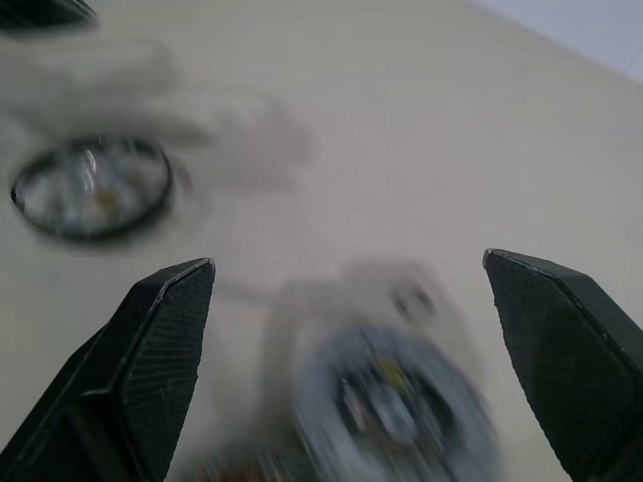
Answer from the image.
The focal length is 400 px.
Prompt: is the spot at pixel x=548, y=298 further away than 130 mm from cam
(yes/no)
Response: No

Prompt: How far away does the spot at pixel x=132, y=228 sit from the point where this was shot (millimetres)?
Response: 223 mm

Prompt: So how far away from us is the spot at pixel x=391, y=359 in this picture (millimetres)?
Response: 176 mm

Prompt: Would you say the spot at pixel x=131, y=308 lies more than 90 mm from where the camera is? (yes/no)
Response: No

